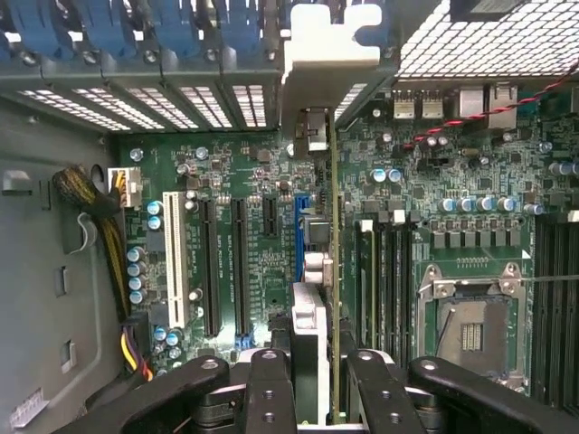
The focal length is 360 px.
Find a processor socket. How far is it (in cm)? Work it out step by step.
Position in the image: (470, 325)
Endpoints: (415, 323), (525, 323)
Size in the image = 525 - 415 = 110 px
True size ≈ 7.8 cm
Depth = focal length · true size / size in the image = 360 · 7.8 / 110 = 25.5 cm
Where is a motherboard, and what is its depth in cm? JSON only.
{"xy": [235, 162], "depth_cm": 23.3}
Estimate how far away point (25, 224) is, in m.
0.152
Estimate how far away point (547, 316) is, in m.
0.246
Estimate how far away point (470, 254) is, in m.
0.241
